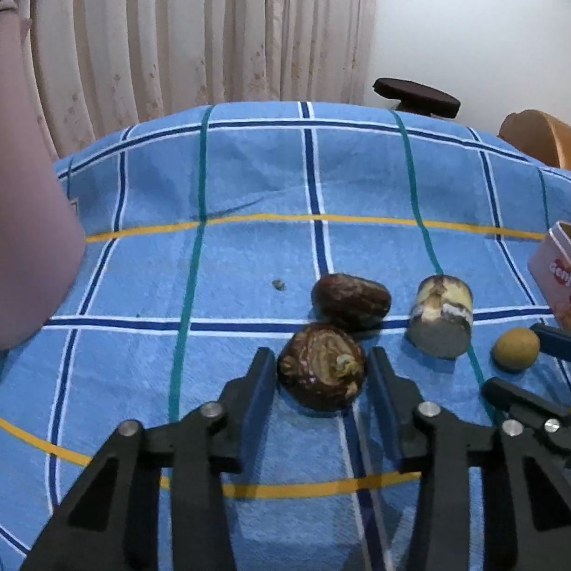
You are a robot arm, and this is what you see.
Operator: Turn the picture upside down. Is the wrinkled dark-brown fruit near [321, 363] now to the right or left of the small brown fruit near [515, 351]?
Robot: right
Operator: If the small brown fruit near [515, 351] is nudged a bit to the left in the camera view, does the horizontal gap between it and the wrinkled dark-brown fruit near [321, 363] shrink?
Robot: yes
